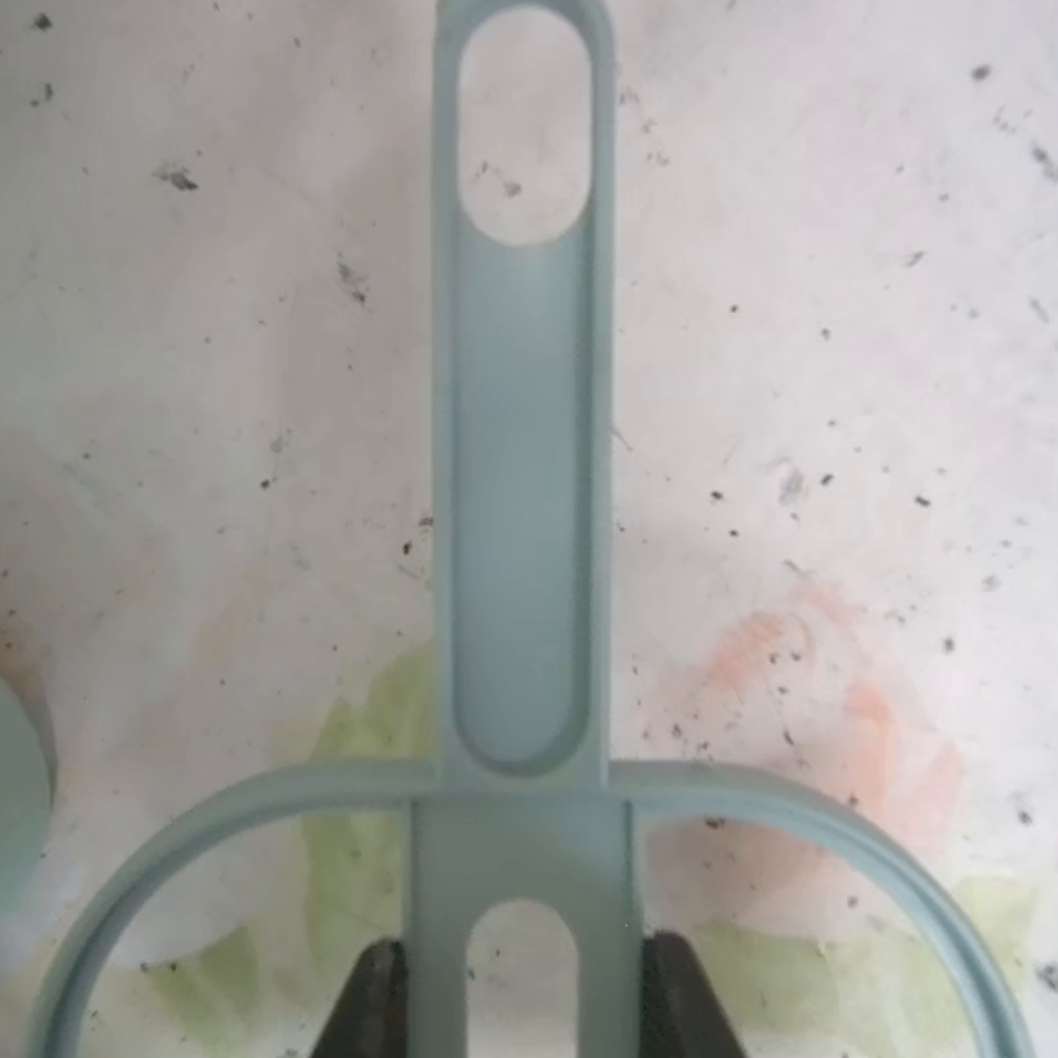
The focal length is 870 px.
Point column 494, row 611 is 42 millimeters above the work surface.
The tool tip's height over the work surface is 42 millimeters.
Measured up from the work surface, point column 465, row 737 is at 43 millimeters.
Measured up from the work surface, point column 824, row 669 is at 0 millimeters.
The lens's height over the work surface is 130 millimeters.
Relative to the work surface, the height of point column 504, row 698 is 42 millimeters.
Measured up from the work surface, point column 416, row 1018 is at 45 millimeters.
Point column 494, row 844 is 44 millimeters above the work surface.
